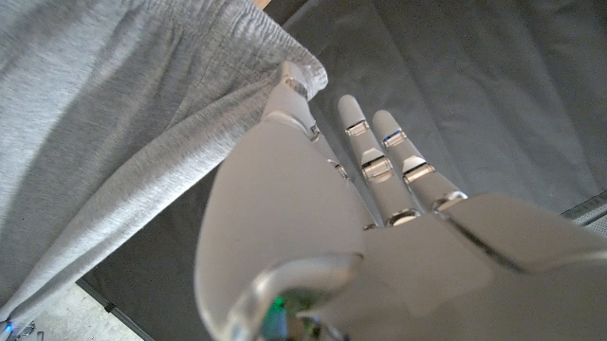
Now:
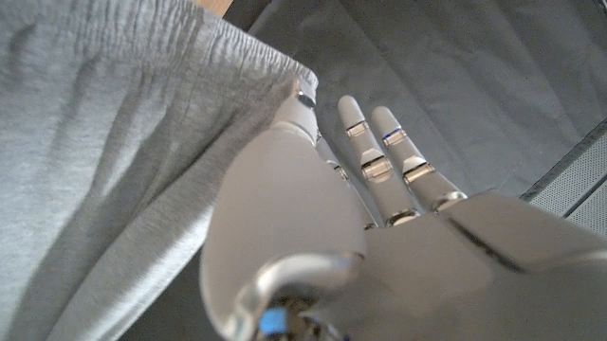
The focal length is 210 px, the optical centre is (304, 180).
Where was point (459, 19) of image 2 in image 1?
[489, 45]
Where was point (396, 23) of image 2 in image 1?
[425, 37]
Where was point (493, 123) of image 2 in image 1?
[505, 154]
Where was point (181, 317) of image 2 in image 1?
[182, 256]
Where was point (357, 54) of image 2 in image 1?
[382, 59]
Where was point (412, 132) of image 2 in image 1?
[420, 143]
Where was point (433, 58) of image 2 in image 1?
[456, 77]
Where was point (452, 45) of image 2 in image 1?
[477, 69]
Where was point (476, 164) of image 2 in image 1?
[480, 190]
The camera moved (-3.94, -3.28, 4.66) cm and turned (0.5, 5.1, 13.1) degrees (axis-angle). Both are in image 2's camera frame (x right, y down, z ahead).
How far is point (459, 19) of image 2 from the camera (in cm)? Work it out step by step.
Match in image 1: (489, 45)
Lens distortion: small, but non-square pixels can throw off triangulation
Depth ~ 44.9 cm
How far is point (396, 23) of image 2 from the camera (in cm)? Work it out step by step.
Match in image 1: (425, 37)
Lens distortion: small, but non-square pixels can throw off triangulation
Depth ~ 43.9 cm
